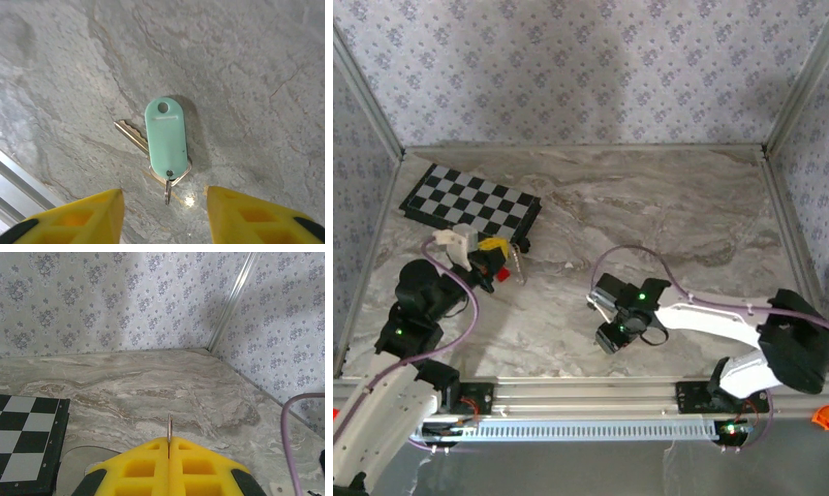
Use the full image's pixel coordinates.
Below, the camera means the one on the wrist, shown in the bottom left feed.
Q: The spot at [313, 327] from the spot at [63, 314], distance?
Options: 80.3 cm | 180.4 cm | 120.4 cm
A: 80.3 cm
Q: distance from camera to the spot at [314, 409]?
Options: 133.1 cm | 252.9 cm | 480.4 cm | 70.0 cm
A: 70.0 cm
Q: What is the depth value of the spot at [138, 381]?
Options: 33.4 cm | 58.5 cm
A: 58.5 cm
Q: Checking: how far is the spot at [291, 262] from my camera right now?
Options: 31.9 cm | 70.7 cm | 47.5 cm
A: 70.7 cm
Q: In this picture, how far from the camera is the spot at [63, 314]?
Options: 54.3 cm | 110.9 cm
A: 54.3 cm
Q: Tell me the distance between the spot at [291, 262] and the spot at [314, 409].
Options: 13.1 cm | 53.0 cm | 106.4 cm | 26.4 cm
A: 53.0 cm
